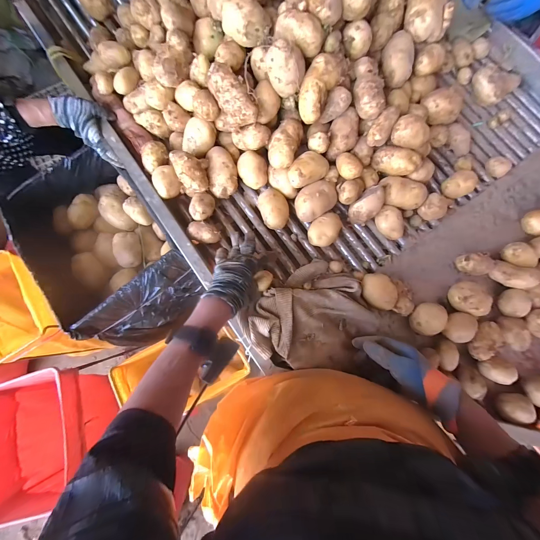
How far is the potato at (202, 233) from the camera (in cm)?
52.3
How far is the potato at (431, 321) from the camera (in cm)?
50.5
